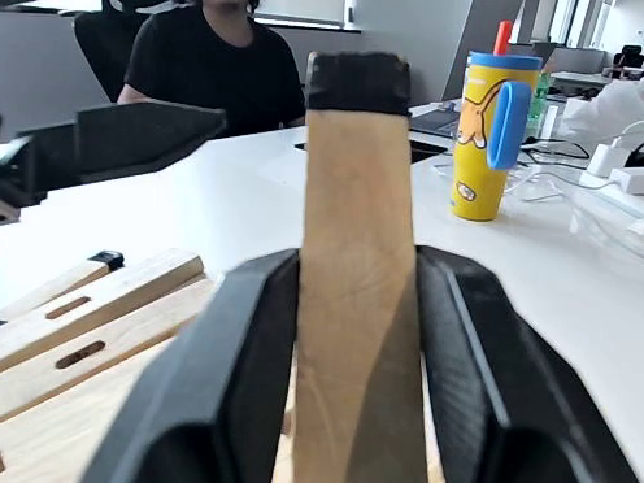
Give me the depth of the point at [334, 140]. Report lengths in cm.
10.1

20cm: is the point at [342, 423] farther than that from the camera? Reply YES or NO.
NO

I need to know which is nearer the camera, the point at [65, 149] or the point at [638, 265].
point at [65, 149]

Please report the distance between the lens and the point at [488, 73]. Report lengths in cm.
45.4

